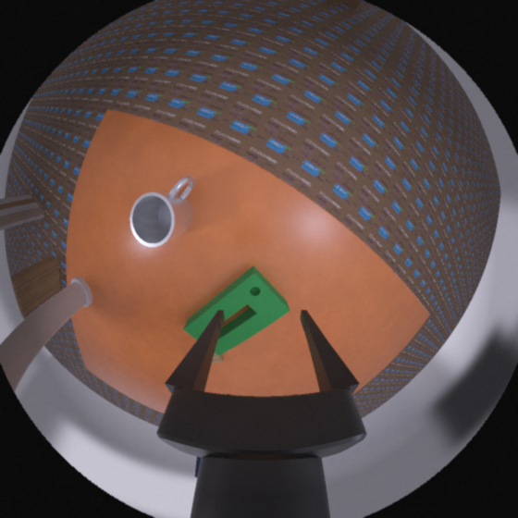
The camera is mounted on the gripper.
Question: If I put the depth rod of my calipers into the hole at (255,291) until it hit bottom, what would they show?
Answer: ~1.3 centimetres

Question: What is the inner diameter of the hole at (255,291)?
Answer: ~1.8 centimetres

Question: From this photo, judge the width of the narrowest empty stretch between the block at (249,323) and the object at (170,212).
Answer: ~12.7 centimetres

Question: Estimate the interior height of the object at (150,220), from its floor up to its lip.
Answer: ~7.9 centimetres

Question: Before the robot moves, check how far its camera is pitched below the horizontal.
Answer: ~71°

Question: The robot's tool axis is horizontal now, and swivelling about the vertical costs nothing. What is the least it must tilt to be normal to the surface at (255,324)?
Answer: ~90°

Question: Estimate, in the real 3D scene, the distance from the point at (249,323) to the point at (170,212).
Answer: ~23.4 centimetres

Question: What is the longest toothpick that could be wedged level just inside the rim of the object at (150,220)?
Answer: ~6.6 centimetres

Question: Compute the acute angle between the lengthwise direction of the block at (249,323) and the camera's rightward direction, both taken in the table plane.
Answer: ~40°

